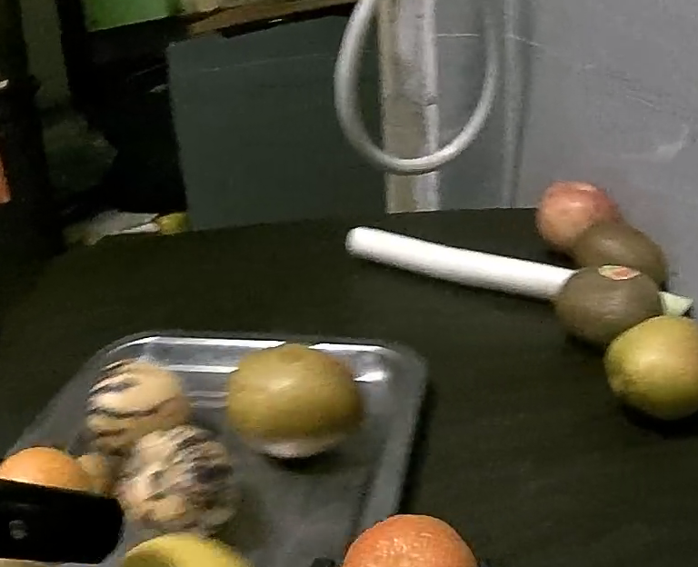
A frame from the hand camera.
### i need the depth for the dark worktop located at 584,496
Around 28cm.

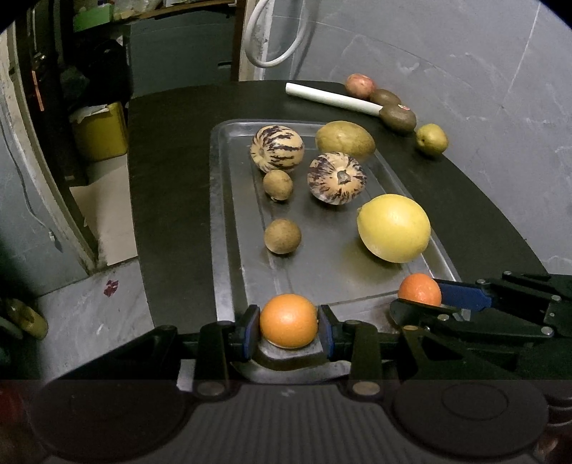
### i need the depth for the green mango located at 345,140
Around 26cm.

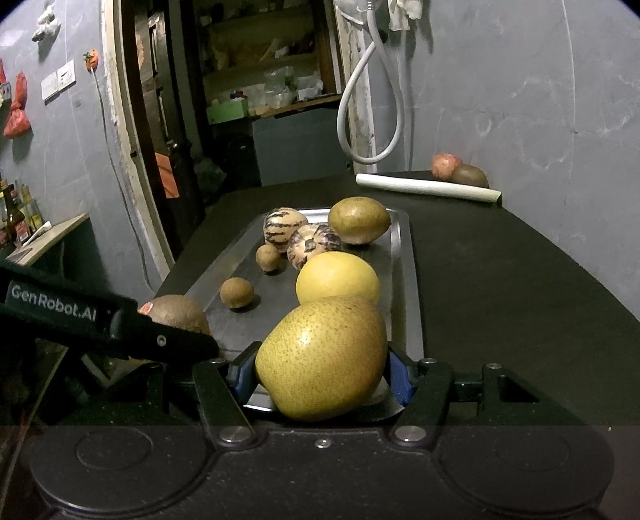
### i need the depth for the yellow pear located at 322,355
Around 10cm.

